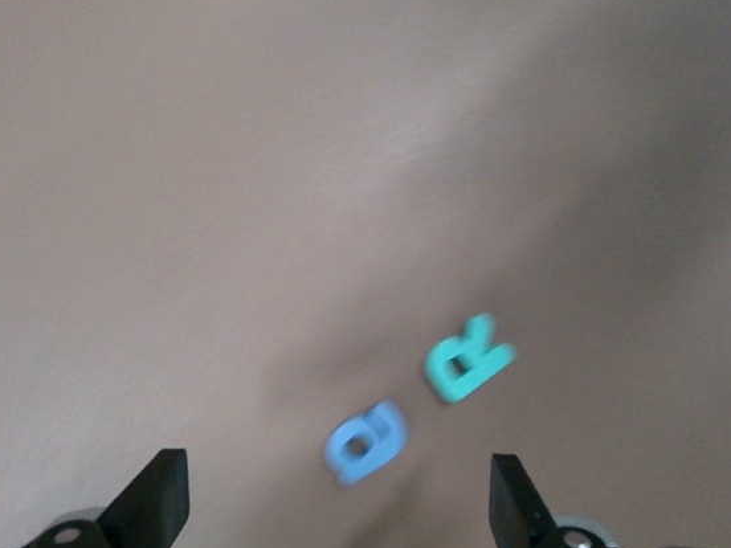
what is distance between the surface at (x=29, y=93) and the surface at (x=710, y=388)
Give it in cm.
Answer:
33.4
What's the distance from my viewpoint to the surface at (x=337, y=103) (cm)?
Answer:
23.2
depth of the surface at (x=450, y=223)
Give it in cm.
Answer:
23.2
